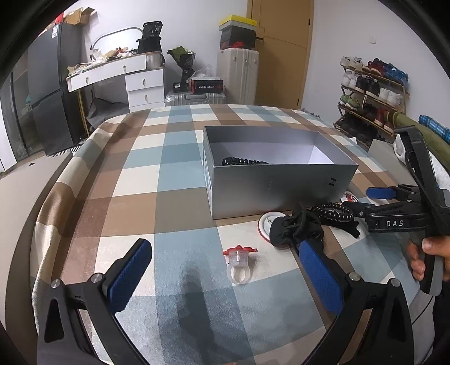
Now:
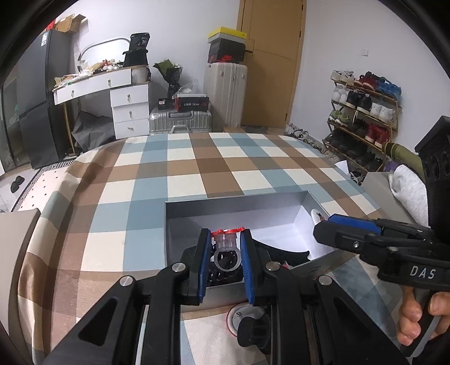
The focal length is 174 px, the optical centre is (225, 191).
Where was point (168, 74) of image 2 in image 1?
[181, 60]
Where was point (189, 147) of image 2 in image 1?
[211, 113]
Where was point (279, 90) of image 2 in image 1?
[291, 76]
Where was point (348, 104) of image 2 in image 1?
[357, 89]
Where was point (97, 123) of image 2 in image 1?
[112, 108]
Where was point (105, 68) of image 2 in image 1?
[119, 55]
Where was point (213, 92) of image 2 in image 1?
[227, 76]
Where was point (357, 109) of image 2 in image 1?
[366, 93]
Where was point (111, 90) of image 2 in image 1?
[126, 75]
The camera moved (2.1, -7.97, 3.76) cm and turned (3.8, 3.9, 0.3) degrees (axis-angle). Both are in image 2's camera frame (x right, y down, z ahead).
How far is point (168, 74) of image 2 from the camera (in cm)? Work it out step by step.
Match in image 1: (181, 60)
Lens distortion: too large to triangulate
Estimated depth ≈ 128.1 cm
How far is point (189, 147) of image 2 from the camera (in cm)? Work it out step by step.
Match in image 1: (211, 113)
Lens distortion: too large to triangulate
Estimated depth ≈ 43.4 cm
